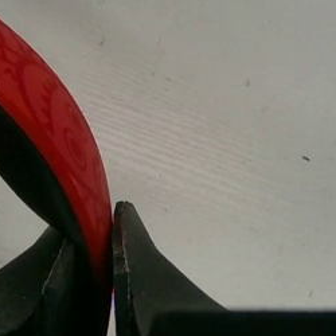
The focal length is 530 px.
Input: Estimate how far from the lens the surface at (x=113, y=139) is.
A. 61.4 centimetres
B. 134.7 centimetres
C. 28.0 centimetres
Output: C
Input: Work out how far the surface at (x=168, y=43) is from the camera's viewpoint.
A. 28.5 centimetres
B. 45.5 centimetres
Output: A
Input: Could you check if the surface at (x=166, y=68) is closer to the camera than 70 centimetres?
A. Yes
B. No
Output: A
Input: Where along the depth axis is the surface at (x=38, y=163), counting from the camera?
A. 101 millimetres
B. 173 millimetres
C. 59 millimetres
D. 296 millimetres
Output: A
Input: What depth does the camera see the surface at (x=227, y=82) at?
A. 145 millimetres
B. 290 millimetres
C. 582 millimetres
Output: B
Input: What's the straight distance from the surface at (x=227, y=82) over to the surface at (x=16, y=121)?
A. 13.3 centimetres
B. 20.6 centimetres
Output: B
